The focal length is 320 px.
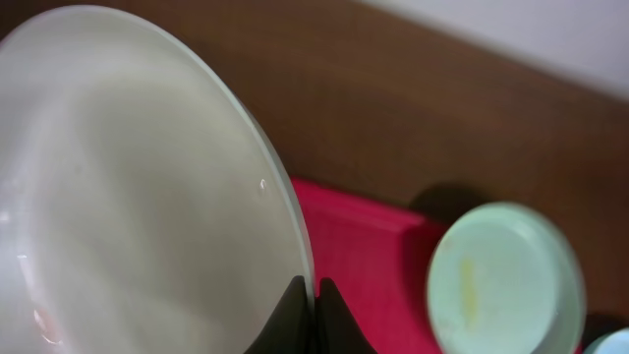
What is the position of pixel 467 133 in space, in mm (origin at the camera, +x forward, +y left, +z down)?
(433, -212, -58)

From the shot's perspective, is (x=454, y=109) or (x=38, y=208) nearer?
(x=38, y=208)

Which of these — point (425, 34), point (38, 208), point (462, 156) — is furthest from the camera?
point (425, 34)

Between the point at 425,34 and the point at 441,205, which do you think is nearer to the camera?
the point at 441,205

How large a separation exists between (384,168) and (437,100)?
13.8cm

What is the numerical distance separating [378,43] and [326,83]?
10.9cm

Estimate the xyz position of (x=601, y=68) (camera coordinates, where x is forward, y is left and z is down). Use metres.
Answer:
(0.503, -0.462, -0.171)

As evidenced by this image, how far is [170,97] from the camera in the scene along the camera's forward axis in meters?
0.12

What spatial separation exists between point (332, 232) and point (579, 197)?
376 mm

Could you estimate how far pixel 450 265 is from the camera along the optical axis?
346mm

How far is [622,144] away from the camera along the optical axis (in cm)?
50.8

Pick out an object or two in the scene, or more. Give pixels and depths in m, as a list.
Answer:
- white plate [129,187]: 0.132 m

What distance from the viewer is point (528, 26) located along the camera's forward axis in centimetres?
45.8

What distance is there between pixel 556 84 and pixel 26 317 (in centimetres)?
67.8

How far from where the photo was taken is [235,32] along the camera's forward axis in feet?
1.26

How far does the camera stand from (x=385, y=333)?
0.32m

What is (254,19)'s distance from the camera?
39.9 centimetres

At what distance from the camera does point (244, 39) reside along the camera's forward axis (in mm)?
386
